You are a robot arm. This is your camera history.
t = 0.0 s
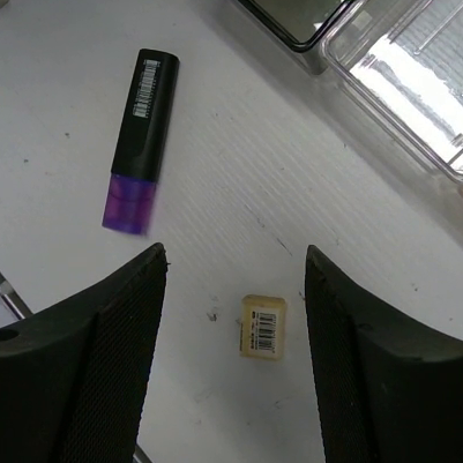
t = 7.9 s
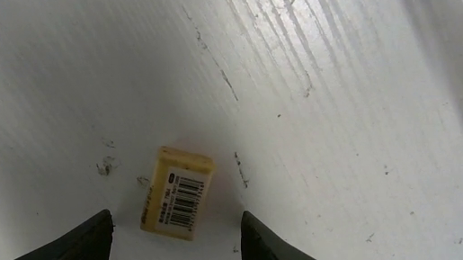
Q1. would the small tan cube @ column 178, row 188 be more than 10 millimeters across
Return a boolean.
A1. true

